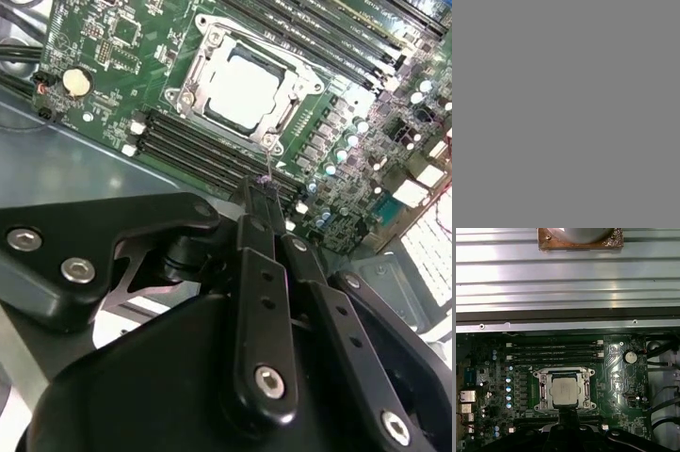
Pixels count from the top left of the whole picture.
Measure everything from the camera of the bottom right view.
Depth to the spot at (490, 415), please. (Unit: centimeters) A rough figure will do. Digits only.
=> 29
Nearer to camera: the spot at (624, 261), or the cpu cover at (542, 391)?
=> cpu cover at (542, 391)
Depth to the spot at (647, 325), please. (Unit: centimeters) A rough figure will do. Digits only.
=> 17
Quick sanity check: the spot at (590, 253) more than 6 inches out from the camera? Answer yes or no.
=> yes
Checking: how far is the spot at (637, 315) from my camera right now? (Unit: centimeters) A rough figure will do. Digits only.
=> 17
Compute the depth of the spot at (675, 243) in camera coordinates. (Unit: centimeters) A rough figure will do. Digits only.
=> 36
